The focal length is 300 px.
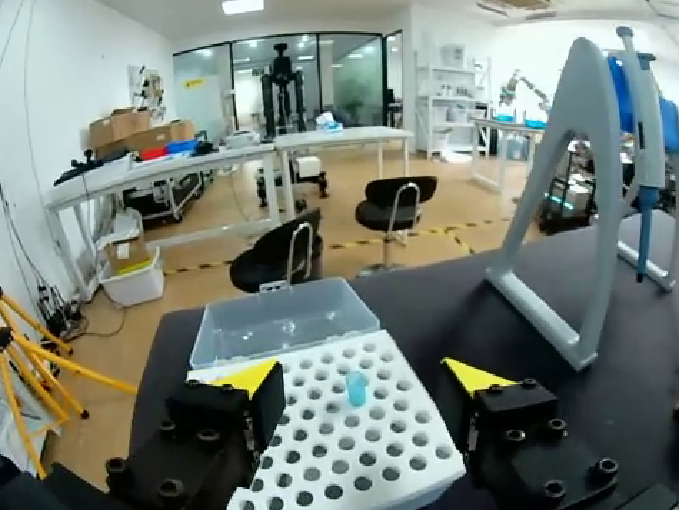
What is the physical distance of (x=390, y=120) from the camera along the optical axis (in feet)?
17.931

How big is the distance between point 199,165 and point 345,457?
1.587 meters

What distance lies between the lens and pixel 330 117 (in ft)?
5.911

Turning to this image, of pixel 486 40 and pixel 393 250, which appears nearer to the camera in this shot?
pixel 393 250

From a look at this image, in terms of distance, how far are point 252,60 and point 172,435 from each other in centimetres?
594.1

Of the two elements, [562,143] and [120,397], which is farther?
[120,397]

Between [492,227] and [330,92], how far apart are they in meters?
4.312

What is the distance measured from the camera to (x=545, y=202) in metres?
2.181

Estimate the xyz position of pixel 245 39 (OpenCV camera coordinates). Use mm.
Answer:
(-1775, -3858, 4267)

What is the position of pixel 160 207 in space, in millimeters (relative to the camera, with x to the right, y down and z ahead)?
(-1737, -446, 2556)

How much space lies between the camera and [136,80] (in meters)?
2.795

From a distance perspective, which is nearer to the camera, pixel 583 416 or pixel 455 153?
pixel 583 416

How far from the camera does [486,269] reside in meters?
0.355

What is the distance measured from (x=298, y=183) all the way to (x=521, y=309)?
301.7 centimetres

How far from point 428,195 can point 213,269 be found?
1408 mm

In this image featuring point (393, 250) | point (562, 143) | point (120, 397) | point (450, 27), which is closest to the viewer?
point (562, 143)

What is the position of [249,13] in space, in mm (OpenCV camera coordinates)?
(-1538, -3870, 3589)

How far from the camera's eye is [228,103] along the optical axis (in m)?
4.841

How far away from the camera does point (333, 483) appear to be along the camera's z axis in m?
0.104

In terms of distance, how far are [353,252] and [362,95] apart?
4.448 meters

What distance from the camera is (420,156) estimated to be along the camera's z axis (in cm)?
436.7

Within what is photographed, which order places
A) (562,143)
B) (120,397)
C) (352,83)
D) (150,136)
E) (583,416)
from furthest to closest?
(352,83)
(150,136)
(120,397)
(562,143)
(583,416)

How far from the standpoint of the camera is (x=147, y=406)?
0.201 meters
